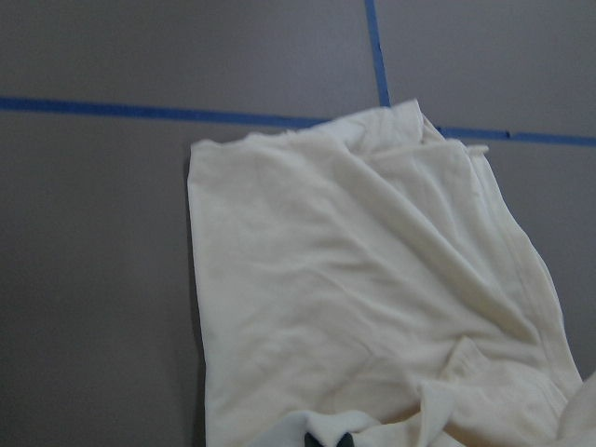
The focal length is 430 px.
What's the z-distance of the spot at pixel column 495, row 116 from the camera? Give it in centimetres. 42.9
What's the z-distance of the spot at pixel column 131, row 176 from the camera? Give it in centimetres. 31.8
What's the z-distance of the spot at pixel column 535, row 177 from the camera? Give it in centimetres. 42.6
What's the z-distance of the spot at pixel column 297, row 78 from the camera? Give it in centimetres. 37.6
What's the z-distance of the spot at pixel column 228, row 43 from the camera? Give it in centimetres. 36.5
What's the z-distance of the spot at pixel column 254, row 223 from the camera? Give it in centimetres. 32.3
